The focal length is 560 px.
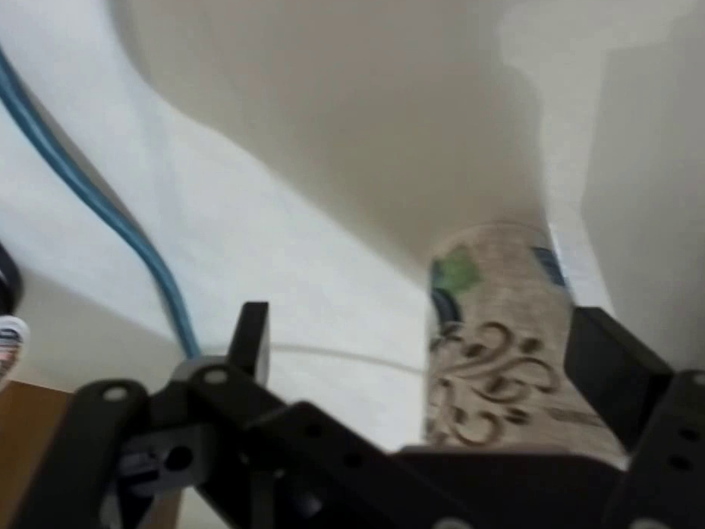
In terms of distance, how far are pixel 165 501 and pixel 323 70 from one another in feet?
1.09

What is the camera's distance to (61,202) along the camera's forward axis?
0.26 m

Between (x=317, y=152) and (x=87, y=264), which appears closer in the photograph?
(x=317, y=152)

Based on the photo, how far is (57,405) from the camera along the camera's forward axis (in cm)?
41.7

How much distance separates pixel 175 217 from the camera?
267 mm

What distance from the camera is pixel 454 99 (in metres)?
0.21

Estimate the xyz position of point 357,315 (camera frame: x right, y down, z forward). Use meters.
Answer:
(0.003, 0.030, 0.328)

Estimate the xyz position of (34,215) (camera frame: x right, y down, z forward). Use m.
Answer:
(-0.160, -0.025, 0.270)

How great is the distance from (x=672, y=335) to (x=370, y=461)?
303 mm

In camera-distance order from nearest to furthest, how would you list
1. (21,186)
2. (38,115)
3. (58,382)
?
(38,115), (21,186), (58,382)

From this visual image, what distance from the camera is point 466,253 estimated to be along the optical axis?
254mm

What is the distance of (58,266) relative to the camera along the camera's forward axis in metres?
0.30

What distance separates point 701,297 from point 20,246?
361 millimetres

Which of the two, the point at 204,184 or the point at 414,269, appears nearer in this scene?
the point at 204,184

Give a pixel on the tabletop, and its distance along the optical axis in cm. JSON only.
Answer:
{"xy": [316, 278], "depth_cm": 30.1}

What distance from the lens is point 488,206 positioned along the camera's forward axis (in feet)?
0.84

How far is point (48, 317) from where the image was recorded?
1.129 feet

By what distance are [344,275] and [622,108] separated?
14.8 centimetres
